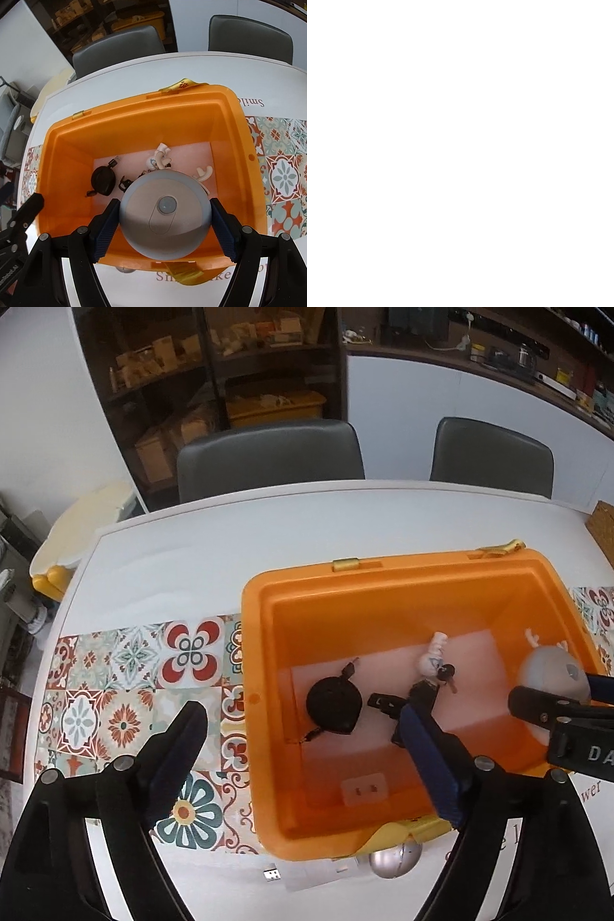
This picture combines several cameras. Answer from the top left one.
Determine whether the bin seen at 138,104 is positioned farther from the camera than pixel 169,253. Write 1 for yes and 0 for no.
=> 1
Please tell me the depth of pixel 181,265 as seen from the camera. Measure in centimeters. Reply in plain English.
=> The estimated depth of pixel 181,265 from the camera is 9.4 centimeters.
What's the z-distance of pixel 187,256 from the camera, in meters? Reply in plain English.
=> From the lens, pixel 187,256 is about 0.101 meters away.
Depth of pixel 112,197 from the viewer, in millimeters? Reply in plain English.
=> The camera sees pixel 112,197 at a depth of 274 millimeters.
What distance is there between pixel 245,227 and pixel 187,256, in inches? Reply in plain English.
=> From pixel 245,227 to pixel 187,256 it is 2.5 inches.
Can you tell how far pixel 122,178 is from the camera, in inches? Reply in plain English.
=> Pixel 122,178 appears at a camera distance of 11.1 inches.
